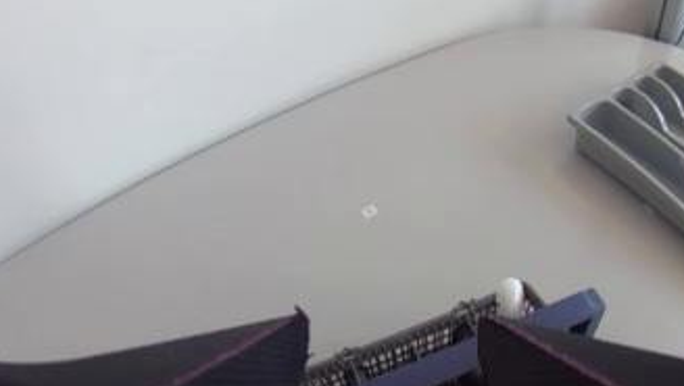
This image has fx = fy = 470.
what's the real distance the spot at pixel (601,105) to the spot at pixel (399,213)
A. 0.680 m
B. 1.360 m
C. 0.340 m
C.
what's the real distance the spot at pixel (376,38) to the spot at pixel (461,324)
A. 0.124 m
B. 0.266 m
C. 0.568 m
C.
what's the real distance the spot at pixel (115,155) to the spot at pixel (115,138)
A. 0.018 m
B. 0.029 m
B.
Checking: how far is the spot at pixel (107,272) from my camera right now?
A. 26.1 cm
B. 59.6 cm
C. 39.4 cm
B.
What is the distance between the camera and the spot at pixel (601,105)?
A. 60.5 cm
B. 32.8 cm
A.
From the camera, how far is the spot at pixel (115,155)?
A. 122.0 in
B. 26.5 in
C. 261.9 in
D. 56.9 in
B.
